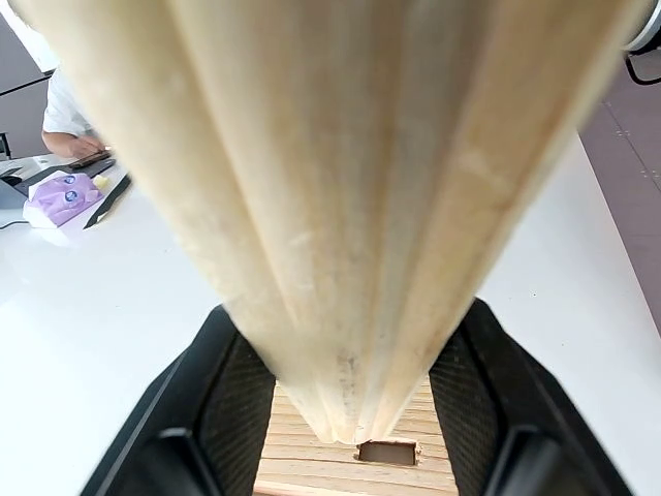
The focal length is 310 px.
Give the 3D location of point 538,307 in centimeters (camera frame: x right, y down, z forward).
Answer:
(17.3, 3.4, 27.4)

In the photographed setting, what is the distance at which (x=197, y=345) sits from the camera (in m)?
0.06

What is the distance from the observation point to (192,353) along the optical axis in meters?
0.06

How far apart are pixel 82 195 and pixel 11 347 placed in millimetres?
385

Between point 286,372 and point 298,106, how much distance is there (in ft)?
0.18

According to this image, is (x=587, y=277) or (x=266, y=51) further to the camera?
(x=587, y=277)

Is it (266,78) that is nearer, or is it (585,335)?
(266,78)

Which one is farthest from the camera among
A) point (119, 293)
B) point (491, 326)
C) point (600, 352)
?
point (119, 293)

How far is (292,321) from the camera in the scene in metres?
0.06

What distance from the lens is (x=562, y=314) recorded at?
0.868ft

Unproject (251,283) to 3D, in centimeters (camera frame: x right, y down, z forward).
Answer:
(-1.6, 0.3, 5.8)

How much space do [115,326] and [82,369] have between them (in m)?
0.06

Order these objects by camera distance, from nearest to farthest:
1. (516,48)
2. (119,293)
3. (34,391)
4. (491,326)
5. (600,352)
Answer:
(516,48), (491,326), (600,352), (34,391), (119,293)

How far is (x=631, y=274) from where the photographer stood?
0.28 m

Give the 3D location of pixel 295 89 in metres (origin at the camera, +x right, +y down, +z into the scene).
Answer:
(-0.006, -0.024, 0.042)

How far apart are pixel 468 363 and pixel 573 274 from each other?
0.30 meters

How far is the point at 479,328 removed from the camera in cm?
6.5

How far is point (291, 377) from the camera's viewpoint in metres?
0.08

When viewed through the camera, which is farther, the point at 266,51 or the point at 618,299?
the point at 618,299

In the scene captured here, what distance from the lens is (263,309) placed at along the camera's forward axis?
0.199 feet

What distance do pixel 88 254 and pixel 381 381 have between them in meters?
0.62

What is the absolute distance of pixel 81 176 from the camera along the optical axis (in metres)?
0.65

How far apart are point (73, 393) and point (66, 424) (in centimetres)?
3.4
